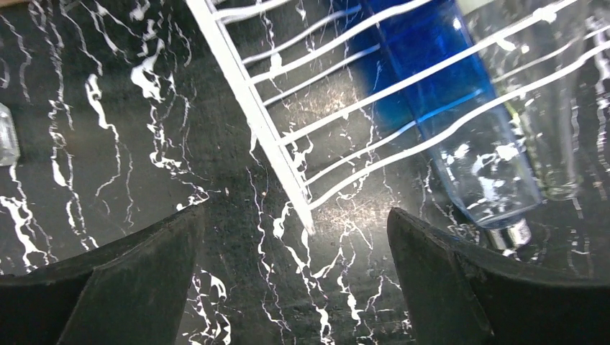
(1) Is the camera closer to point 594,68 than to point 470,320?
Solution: No
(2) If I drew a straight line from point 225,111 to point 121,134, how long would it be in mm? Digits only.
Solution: 105
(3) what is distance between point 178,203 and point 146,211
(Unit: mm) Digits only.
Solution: 33
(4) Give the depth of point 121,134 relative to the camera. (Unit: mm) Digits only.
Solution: 303
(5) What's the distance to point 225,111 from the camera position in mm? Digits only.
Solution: 303
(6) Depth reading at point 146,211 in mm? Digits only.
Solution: 312
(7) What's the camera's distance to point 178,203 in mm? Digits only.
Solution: 312
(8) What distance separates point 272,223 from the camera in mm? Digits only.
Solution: 316
